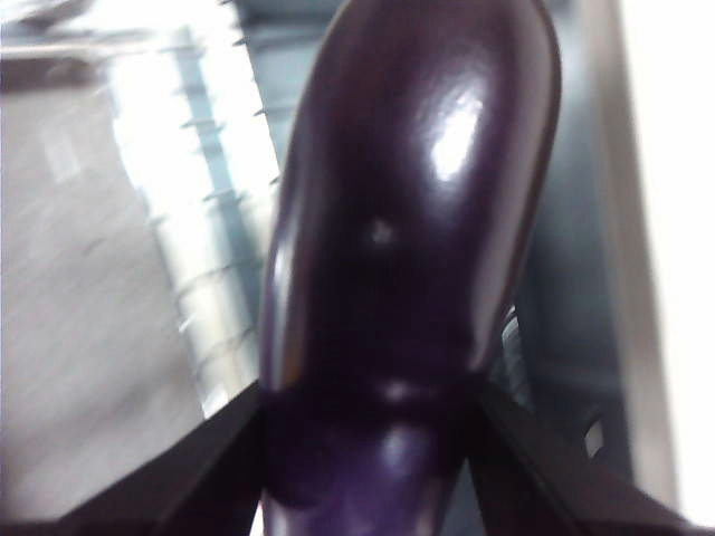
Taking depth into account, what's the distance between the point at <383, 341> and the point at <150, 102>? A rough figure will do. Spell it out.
Eight inches

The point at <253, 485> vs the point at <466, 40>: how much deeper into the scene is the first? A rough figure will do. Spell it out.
One inch

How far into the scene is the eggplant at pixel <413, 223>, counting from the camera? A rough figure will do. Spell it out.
Three inches

